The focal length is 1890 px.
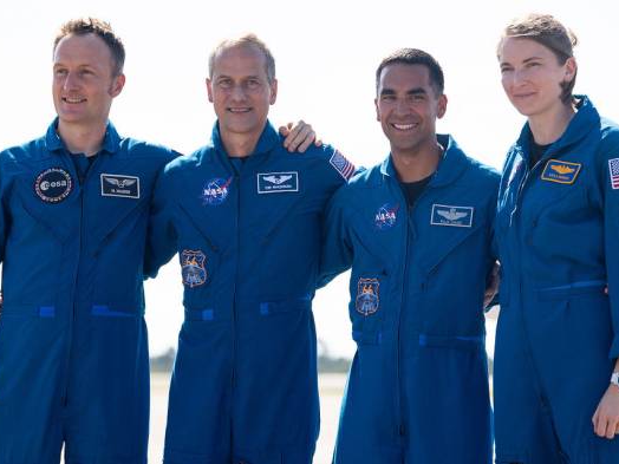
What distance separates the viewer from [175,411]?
916cm

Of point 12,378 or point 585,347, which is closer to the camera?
point 585,347

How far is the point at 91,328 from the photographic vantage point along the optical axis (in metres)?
8.95

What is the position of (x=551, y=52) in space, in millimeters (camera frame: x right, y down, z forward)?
(992, -737, 7748)

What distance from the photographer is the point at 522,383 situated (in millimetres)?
7560

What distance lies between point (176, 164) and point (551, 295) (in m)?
2.91

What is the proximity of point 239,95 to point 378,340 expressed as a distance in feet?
5.15

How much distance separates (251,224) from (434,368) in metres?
1.37

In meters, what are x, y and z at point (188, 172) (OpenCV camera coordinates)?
(-0.62, -0.30, 9.65)

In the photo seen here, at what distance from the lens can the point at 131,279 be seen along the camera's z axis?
30.4ft

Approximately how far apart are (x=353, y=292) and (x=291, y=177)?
844mm

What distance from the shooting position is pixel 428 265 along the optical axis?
8571 mm

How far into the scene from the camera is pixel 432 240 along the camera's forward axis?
340 inches

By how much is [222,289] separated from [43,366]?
949mm

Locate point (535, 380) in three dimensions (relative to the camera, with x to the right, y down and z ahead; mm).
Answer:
(900, 592, 7510)

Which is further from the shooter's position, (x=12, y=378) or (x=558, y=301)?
(x=12, y=378)

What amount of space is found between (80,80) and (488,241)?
87.1 inches

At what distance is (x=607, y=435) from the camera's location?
7.00 m

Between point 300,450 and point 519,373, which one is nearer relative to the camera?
point 519,373

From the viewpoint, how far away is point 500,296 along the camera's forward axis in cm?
792

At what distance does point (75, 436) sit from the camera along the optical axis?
880cm
